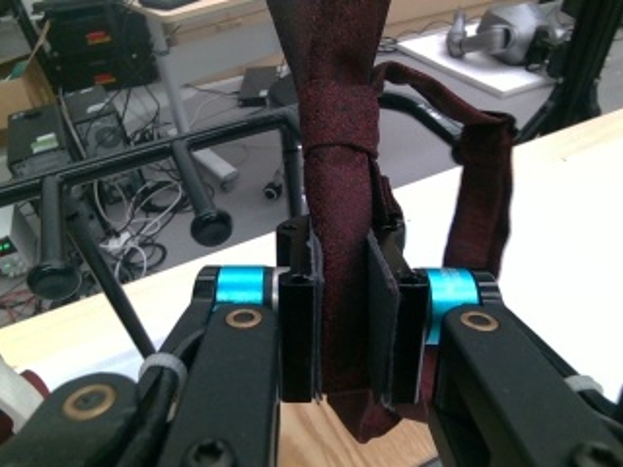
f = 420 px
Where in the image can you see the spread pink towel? not in this picture
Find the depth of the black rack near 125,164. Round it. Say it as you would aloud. fifteen centimetres
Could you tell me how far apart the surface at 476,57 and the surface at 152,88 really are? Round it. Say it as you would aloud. one hundred eighty centimetres
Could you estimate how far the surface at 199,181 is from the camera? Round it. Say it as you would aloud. thirteen centimetres
